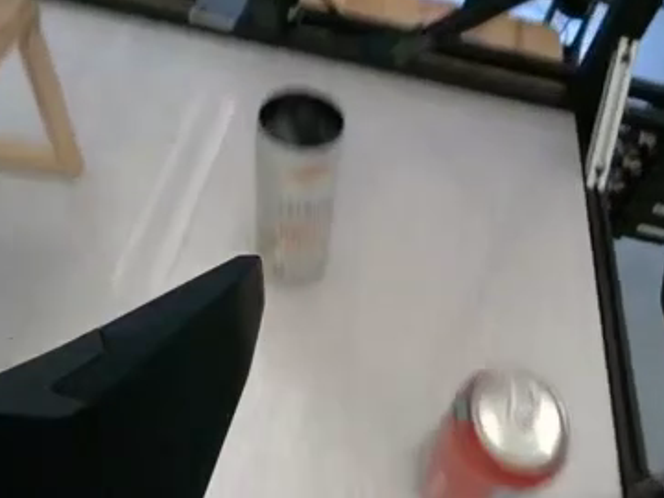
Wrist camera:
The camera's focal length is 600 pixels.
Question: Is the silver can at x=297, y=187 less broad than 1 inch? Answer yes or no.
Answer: no

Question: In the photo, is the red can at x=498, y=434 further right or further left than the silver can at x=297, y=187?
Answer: right

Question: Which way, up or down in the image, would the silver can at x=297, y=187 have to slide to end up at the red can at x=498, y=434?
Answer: down

